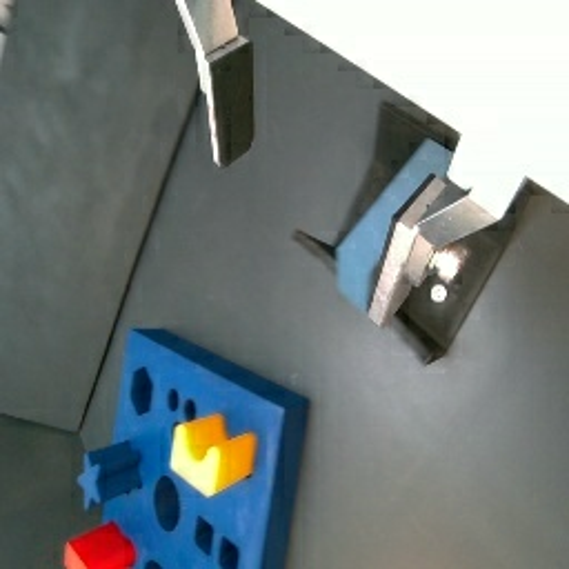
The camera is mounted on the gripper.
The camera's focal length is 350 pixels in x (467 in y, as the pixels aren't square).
Of the pair pixel (70, 403) and pixel (516, 394), the one farther out is pixel (70, 403).
The distance from the camera to pixel (123, 134) is 44.3 centimetres.
The actual distance between pixel (547, 425) and pixel (516, 394) is close to 2.2 centimetres.
From where the picture was taken, pixel (258, 21) is about 40.3 centimetres away.
Measured from the camera, pixel (134, 94) is 43.1 centimetres away.
Measured from the camera, pixel (547, 425) is 24.0 centimetres away.
Measured from the camera, pixel (374, 252) is 22.1 centimetres away.
The direct distance between pixel (70, 403) and pixel (134, 94) works out to 36.5 centimetres.
